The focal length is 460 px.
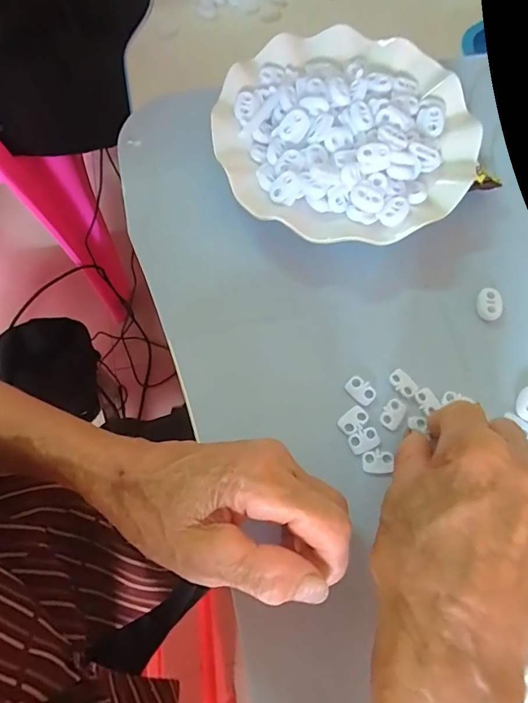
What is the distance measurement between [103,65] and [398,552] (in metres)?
0.75

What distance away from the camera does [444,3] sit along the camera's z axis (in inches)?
20.14

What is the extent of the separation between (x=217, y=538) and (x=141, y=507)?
3.8 cm

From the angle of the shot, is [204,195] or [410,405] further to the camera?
[204,195]

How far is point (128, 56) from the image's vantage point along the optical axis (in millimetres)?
487

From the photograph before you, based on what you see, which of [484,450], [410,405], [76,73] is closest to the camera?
[484,450]

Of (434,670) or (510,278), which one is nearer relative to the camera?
(434,670)

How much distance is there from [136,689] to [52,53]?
2.384ft

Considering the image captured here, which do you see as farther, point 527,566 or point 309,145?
point 309,145

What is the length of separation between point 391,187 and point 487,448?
0.19 m

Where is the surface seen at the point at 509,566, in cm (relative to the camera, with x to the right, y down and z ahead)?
(9.1, 8.0, 17.2)

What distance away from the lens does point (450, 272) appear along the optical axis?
305 mm

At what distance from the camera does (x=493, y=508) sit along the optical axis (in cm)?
17.7

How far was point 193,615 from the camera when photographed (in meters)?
0.69

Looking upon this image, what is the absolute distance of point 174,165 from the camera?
32.3 cm

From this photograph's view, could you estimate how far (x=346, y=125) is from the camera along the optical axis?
1.035 ft

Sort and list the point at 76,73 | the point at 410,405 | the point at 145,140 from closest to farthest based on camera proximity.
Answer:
the point at 410,405 → the point at 145,140 → the point at 76,73

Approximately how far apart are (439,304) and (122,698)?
380 mm

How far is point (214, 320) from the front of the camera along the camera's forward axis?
297mm

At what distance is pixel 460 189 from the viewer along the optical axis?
1.009ft

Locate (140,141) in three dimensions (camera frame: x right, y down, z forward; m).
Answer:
(-0.091, -0.155, 0.342)

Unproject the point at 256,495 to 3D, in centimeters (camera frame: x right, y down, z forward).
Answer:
(-0.3, 6.1, 19.5)

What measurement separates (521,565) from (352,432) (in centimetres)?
11.1
